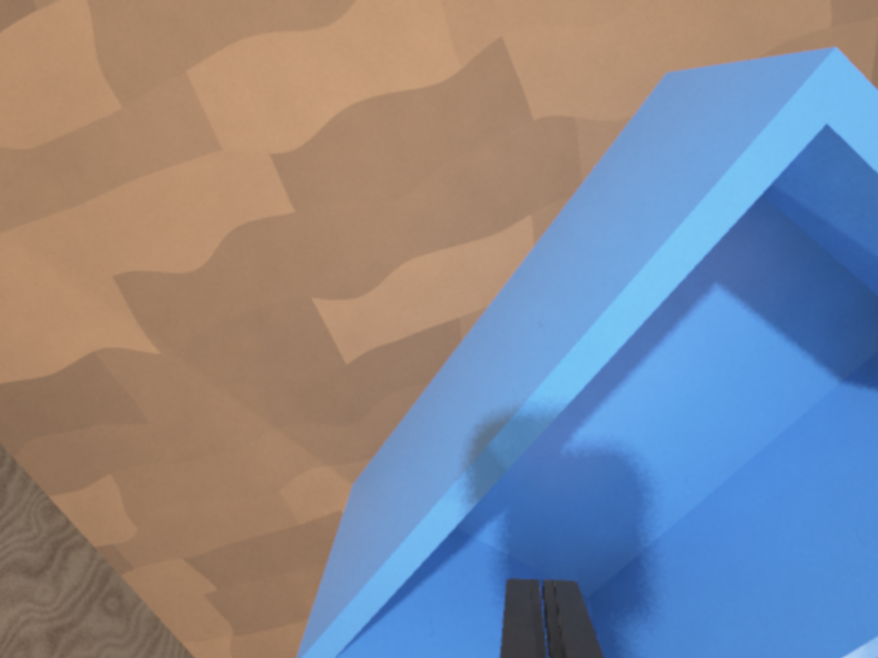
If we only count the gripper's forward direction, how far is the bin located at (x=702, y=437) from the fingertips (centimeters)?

9

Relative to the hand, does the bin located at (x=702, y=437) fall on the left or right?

right

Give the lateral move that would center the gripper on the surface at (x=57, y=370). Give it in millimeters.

left: 180

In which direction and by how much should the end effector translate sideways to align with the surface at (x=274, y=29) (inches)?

left: 3

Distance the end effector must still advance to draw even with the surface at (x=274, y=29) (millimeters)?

87

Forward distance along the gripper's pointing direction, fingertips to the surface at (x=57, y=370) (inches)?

3

